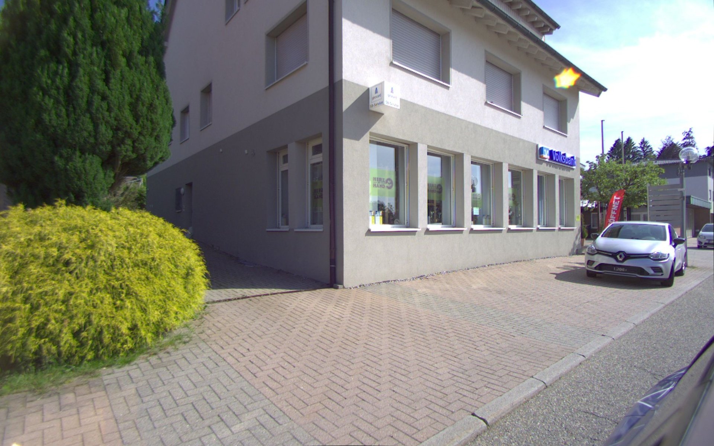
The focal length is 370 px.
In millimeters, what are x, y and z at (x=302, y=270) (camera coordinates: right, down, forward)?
(-1130, 1124, 8307)

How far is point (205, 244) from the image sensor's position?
12.8 m

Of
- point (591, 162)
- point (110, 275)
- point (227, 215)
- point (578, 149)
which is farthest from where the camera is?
point (591, 162)

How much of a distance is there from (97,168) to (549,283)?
8667 mm

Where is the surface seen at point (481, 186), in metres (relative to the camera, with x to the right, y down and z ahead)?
(4.00, -0.97, 11.47)

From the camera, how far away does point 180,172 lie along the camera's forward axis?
15469mm

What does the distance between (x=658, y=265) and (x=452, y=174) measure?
492 centimetres

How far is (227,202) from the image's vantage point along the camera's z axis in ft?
38.1

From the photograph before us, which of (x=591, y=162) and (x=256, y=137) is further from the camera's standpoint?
(x=591, y=162)

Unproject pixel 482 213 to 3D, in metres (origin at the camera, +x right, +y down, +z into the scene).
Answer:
(4.06, -0.16, 11.47)

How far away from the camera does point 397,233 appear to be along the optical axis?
8109 millimetres

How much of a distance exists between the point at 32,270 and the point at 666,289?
10456 millimetres

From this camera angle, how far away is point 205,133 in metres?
13.1

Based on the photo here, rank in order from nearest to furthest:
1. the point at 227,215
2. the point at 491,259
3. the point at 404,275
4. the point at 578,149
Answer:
the point at 404,275, the point at 491,259, the point at 227,215, the point at 578,149

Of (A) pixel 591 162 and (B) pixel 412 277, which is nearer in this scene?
(B) pixel 412 277

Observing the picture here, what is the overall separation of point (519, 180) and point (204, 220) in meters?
11.3

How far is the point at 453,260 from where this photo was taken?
9446 millimetres

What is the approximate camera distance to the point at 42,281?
11.1ft

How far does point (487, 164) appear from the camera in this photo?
11.7m

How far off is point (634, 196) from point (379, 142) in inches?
529

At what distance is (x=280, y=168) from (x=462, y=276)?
5318 mm

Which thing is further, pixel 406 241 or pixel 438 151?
pixel 438 151

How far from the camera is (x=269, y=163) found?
9618 mm
